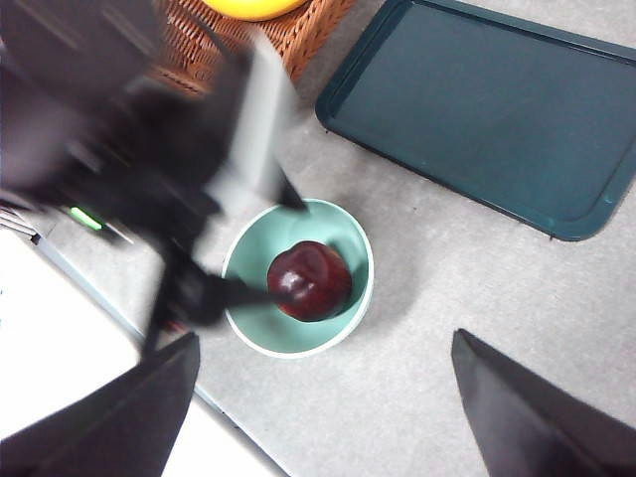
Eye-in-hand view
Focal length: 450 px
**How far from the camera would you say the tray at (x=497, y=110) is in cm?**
37.4 cm

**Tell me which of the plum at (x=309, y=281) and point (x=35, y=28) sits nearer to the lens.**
point (x=35, y=28)

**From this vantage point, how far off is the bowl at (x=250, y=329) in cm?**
33.9 cm

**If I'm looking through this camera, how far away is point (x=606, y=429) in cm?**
7.4 cm

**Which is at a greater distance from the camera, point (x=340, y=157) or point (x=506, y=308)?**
point (x=340, y=157)

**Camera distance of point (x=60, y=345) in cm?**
44.6 cm

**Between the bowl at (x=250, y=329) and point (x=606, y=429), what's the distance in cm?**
28.8 cm

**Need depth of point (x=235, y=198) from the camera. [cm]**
20.3 cm

